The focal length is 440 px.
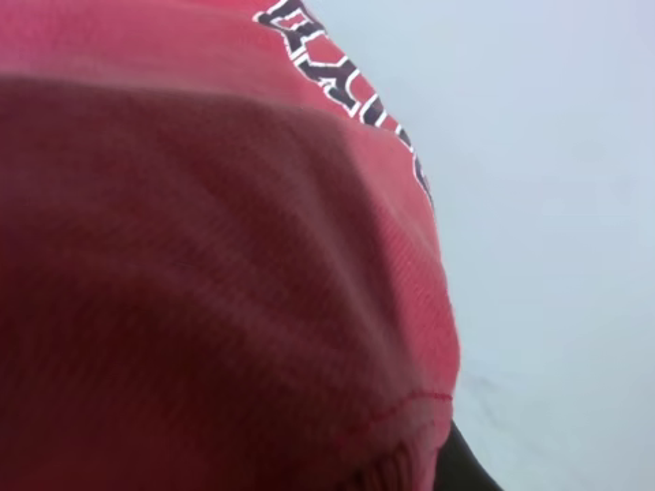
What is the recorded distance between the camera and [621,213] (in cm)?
22.4

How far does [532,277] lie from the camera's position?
261 millimetres

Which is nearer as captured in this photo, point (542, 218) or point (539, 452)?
point (542, 218)

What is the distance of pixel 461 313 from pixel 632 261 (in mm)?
108

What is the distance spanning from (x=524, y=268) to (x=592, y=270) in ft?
0.12

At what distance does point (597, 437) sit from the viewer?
0.963ft

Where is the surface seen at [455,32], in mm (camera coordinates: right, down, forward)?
(67, -112, 226)

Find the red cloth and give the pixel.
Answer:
(178, 273)

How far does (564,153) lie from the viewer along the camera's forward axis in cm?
22.5

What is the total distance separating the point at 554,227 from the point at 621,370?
0.360 ft

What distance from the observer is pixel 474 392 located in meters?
0.32

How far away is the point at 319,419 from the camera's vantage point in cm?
6.1

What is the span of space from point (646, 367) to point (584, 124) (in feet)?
0.52

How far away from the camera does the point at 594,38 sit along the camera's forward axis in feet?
0.67

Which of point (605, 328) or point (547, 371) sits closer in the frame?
point (605, 328)

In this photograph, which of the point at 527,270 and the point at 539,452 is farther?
the point at 539,452

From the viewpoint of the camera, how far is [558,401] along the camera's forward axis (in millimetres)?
293

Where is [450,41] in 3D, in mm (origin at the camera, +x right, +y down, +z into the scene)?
(65, -108, 228)
